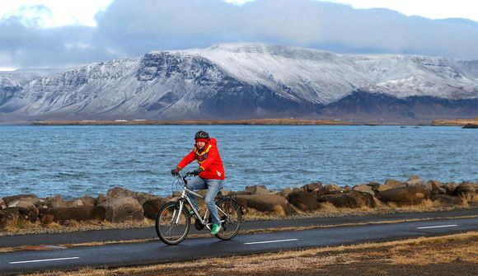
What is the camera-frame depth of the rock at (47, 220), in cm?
1973.4
